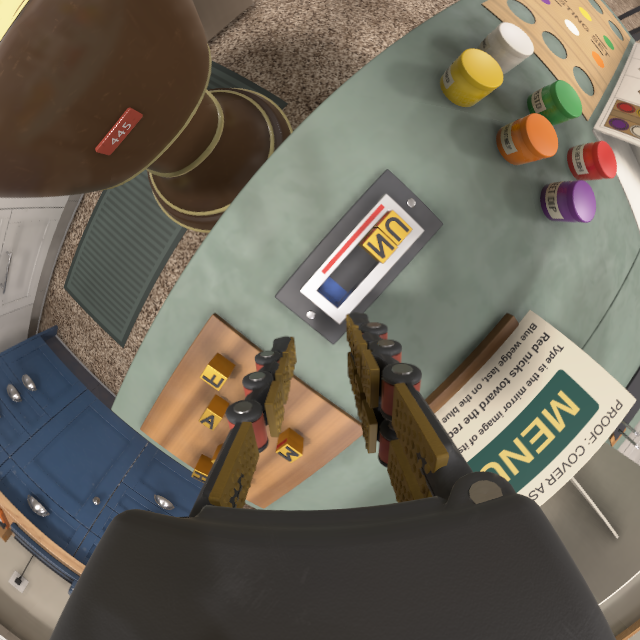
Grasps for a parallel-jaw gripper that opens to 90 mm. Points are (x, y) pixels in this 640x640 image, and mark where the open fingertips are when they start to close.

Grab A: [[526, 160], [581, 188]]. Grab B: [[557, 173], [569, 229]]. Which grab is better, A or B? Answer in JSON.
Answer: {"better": "B", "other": "blocked"}

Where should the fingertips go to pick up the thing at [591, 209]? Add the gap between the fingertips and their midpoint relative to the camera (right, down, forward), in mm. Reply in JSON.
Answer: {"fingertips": [[559, 172], [567, 231]], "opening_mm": 64, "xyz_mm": [253, -122, 203]}

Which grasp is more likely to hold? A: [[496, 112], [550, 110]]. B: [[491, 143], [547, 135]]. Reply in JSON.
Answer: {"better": "B", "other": "slips"}

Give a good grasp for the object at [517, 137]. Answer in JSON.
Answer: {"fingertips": [[507, 112], [536, 171]]}

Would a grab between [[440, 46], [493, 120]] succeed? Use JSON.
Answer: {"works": true}

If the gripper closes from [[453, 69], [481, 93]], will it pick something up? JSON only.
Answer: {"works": false, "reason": "too_narrow"}

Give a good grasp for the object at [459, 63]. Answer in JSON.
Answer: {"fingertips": [[441, 58], [492, 105]]}

